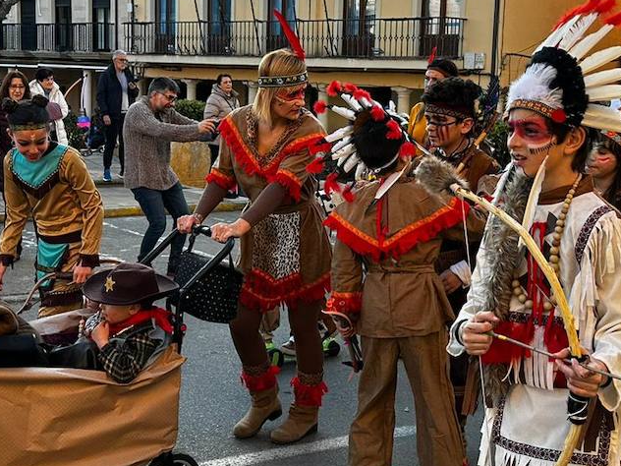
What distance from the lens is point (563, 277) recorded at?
9.00ft

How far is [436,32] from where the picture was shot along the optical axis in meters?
23.8

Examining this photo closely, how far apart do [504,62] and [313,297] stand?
19.0m

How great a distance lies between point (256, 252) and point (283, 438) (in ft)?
3.19

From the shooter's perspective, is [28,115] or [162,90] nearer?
[28,115]

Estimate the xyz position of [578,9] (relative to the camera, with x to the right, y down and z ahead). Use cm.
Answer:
(84, -70, 292)

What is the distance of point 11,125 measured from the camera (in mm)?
4919

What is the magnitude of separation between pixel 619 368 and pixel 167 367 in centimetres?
197

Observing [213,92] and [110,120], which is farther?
[110,120]

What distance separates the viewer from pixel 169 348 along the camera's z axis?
3.96 metres

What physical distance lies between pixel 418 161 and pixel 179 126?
3.98 meters

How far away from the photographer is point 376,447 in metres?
4.15

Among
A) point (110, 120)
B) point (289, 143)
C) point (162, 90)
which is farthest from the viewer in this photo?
point (110, 120)

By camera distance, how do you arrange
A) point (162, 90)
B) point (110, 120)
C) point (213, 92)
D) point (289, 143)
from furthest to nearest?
point (110, 120), point (213, 92), point (162, 90), point (289, 143)

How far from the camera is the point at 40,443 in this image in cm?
355

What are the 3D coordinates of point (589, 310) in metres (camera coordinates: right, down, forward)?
(0.78, 0.21, 2.68)

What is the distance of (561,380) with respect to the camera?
2748 millimetres

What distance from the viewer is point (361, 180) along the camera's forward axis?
4195 mm

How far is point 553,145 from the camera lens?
2.74 m

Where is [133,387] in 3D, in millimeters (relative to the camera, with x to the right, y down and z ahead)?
(-714, 619, 3793)

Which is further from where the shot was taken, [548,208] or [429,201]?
[429,201]

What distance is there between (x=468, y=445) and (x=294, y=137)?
1855 mm

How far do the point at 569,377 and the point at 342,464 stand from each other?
91.3 inches
